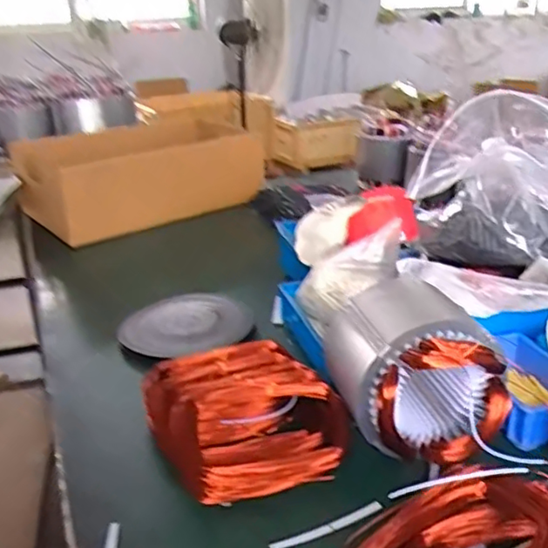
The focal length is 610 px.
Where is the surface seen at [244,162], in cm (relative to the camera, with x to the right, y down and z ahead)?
(-6.8, -25.6, 139.3)

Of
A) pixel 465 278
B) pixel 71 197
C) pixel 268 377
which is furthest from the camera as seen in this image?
pixel 71 197

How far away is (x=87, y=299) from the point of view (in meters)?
1.359

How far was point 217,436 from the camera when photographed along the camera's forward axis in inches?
25.75

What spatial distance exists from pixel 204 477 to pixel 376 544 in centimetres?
17.2

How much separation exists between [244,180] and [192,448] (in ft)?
3.004

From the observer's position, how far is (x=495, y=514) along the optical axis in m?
0.528

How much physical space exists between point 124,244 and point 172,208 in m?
0.132

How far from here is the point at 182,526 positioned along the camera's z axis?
0.560m

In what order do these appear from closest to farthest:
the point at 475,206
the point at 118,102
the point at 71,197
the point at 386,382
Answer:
the point at 386,382 → the point at 475,206 → the point at 71,197 → the point at 118,102

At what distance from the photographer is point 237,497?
0.582 m

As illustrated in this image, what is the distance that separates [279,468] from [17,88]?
5.814ft

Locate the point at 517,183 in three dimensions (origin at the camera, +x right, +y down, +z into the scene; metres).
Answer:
(0.286, -0.106, 0.712)

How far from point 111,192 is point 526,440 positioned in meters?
0.901

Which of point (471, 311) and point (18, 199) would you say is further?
point (18, 199)

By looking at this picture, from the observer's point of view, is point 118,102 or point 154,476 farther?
point 118,102

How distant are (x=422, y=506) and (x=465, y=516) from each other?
4.2 centimetres

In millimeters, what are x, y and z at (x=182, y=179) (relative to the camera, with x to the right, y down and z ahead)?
(-200, -206, 1325)

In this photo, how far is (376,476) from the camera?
58.9cm

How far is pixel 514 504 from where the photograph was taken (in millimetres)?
525

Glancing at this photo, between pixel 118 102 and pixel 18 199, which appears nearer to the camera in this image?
pixel 18 199

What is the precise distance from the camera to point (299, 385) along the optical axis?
24.56 inches

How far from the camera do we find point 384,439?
57.3 centimetres
